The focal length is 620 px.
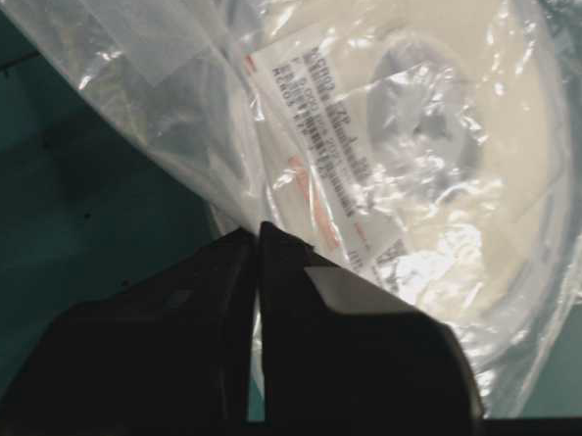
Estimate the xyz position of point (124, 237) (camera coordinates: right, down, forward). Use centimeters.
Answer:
(-4.1, 0.5, 15.3)

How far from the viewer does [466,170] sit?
196 millimetres

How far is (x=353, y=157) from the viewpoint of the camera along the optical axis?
18.2 cm

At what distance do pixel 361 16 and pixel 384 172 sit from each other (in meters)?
0.047

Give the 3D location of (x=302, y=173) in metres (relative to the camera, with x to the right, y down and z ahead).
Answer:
(0.003, -0.012, 0.175)

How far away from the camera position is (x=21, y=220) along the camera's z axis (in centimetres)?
13.8

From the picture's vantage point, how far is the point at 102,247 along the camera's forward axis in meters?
0.149

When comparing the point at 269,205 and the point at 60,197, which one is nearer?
the point at 60,197

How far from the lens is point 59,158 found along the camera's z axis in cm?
14.4

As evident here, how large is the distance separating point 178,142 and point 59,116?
0.030 m

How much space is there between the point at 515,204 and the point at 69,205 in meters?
0.141

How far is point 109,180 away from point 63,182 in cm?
1.1

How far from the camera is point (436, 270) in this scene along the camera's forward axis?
19.3 centimetres

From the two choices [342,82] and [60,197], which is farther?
[342,82]

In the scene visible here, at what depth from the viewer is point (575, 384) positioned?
0.276m

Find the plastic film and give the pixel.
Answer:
(121,59)

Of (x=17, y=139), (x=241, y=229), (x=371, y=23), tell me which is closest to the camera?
(x=17, y=139)

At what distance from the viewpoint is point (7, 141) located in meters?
0.137
